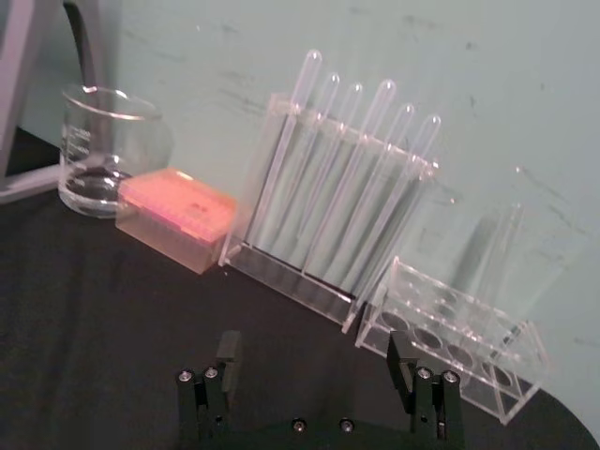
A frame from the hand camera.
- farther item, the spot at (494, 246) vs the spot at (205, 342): The spot at (494, 246).
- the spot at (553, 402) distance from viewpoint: 15.4 inches.
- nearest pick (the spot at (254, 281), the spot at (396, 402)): The spot at (396, 402).
